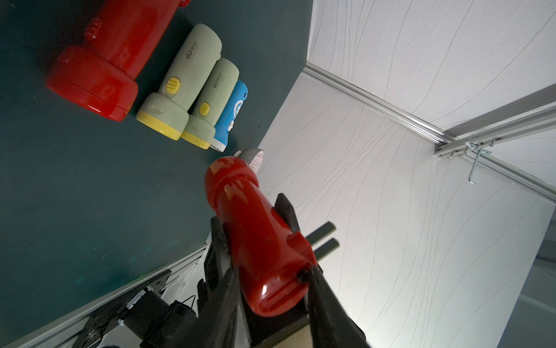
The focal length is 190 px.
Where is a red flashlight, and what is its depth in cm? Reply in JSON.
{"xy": [271, 253], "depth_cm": 9.2}
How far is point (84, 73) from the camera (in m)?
0.127
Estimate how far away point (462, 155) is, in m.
0.660
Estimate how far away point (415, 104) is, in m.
0.639
